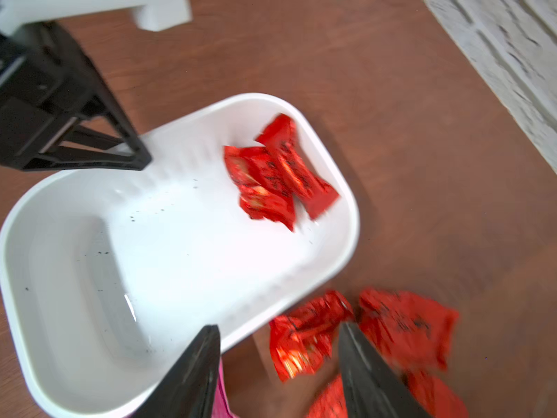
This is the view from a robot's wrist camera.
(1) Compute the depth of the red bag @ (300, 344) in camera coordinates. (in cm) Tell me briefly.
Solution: Relative to the camera, the red bag @ (300, 344) sits at a depth of 19.3 centimeters.
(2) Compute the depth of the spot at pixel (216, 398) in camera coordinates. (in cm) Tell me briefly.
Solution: Relative to the camera, the spot at pixel (216, 398) sits at a depth of 16.8 centimeters.
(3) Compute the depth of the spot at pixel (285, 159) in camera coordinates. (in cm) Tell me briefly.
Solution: Relative to the camera, the spot at pixel (285, 159) sits at a depth of 22.0 centimeters.
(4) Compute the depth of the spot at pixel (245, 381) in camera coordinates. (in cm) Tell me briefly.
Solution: Relative to the camera, the spot at pixel (245, 381) sits at a depth of 20.5 centimeters.
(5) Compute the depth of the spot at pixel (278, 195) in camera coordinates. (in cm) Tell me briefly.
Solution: Relative to the camera, the spot at pixel (278, 195) sits at a depth of 22.6 centimeters.
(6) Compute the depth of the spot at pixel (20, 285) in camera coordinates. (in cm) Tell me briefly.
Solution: Relative to the camera, the spot at pixel (20, 285) sits at a depth of 16.4 centimeters.
